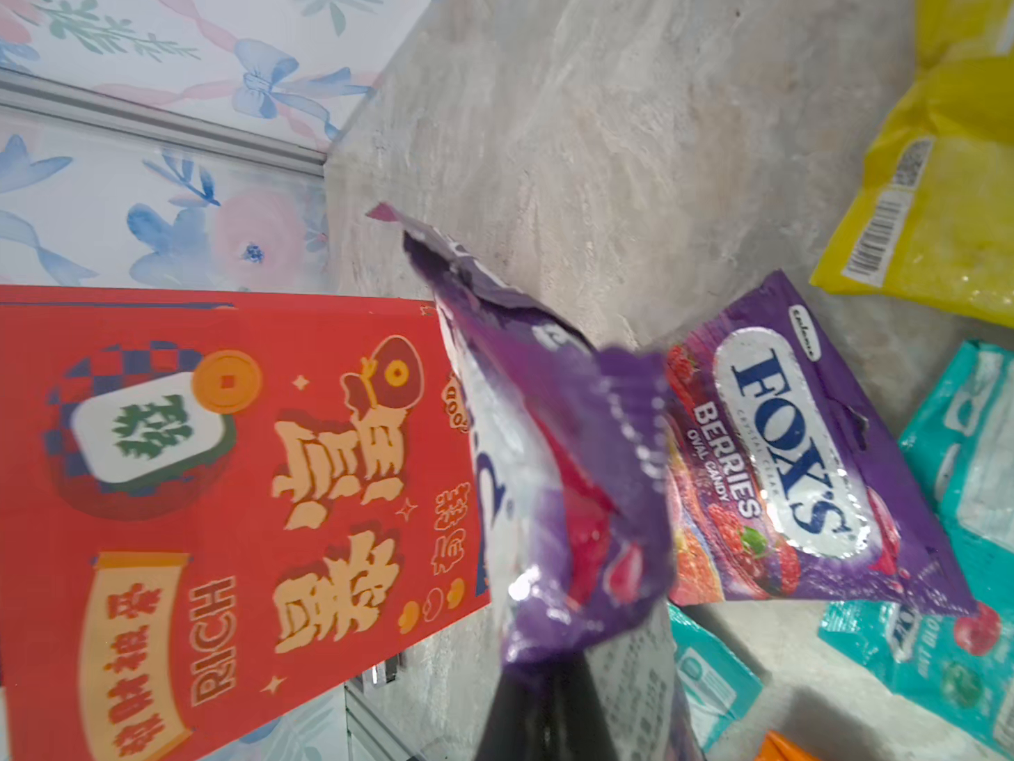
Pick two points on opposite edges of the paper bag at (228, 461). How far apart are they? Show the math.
Real size ≈ 19.3 cm
Edge pixels: (213, 292), (253, 729)
Size in pixels = √((253 − 213)² + (729 − 292)²) = 439 px
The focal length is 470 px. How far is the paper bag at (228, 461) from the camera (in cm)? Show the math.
Distance from the camera = focal length × real size / size in pixels = 470 × 19.3 / 439 = 20.7 cm
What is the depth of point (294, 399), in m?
0.23
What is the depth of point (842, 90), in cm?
20.3
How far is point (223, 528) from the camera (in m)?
0.21
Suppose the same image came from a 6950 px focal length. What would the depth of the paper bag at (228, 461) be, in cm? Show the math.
Distance from the camera = focal length × real size / size in pixels = 6950 × 19.3 / 439 = 305.5 cm
